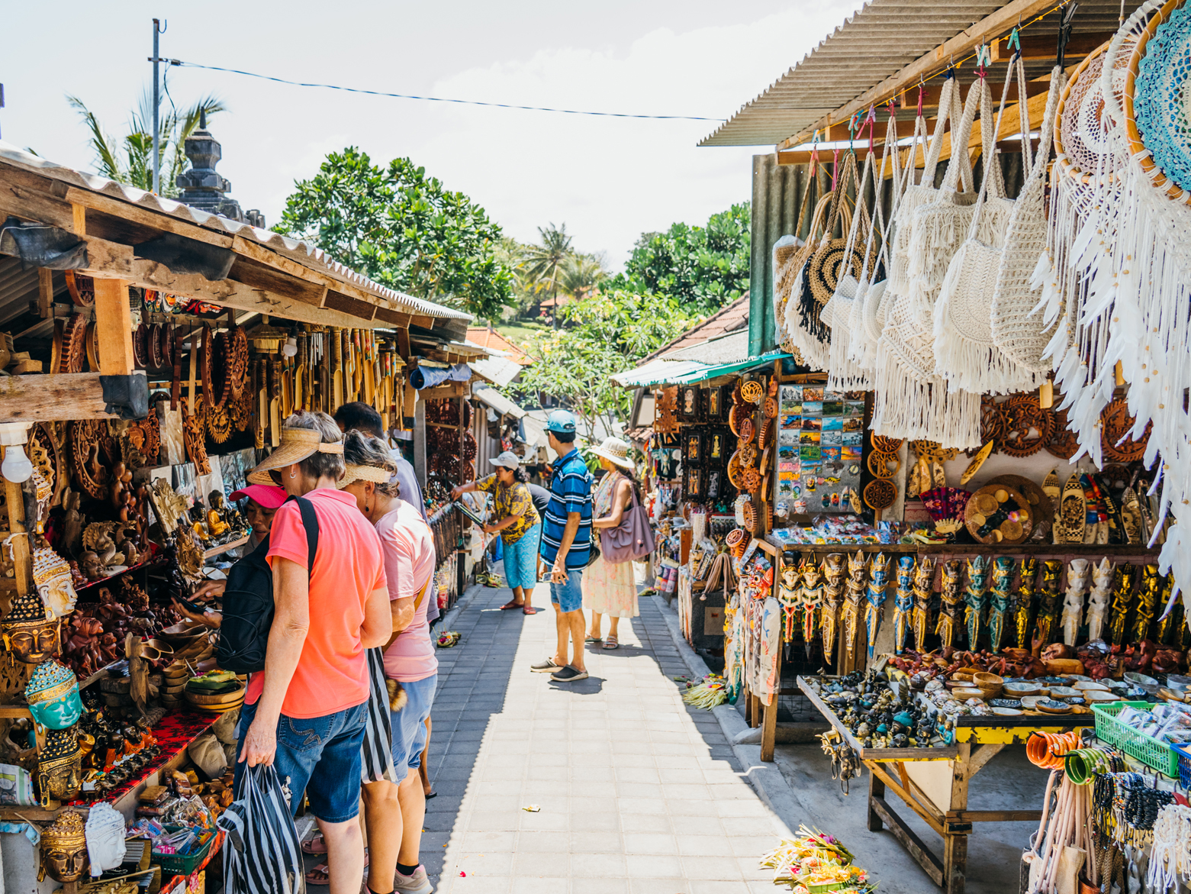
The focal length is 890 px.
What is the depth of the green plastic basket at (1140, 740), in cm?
301.6
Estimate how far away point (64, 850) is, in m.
2.922
